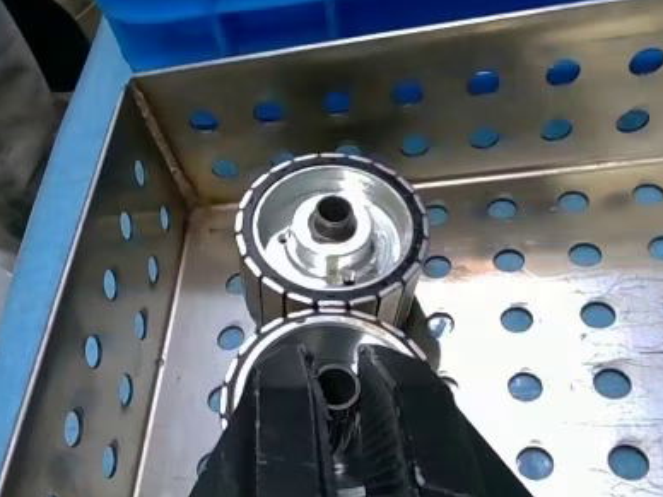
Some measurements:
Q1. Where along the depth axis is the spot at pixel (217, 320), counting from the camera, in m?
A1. 0.153 m

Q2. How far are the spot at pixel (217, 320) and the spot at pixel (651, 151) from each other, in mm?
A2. 105 mm

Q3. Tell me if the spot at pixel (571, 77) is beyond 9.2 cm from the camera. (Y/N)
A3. Y

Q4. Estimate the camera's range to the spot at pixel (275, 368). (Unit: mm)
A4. 90 mm

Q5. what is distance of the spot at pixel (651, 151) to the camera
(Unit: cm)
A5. 16.1 cm

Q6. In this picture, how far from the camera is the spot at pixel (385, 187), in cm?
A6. 13.0 cm

